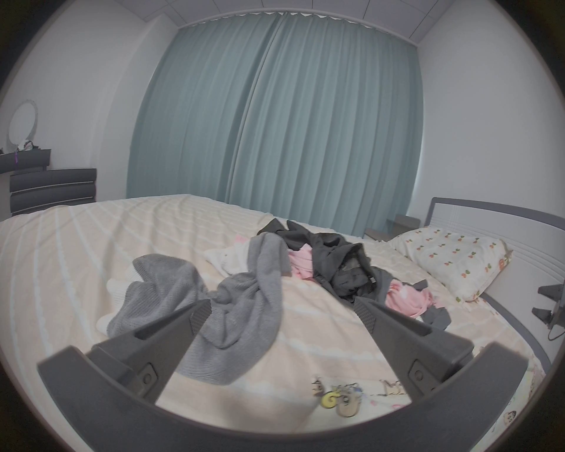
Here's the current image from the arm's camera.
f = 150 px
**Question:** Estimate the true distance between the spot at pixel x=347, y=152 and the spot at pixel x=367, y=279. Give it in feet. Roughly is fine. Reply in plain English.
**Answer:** Between the spot at pixel x=347, y=152 and the spot at pixel x=367, y=279, the distance is 4 ft.

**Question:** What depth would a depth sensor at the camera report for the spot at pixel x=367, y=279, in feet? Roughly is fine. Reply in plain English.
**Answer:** The scene depth at the spot at pixel x=367, y=279 is 1 ft.

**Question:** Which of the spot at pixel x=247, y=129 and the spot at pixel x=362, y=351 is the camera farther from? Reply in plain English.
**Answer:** Of the spot at pixel x=247, y=129 and the spot at pixel x=362, y=351, the one with the larger depth is the spot at pixel x=247, y=129.

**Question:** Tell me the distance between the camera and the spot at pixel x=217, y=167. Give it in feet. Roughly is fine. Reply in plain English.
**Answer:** The scene depth at the spot at pixel x=217, y=167 is 4 ft.

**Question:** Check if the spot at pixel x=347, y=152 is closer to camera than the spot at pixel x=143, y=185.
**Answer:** yes

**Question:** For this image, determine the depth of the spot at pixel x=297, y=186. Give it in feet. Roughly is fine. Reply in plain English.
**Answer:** As far as I can tell, the spot at pixel x=297, y=186 is 4 ft from the camera.

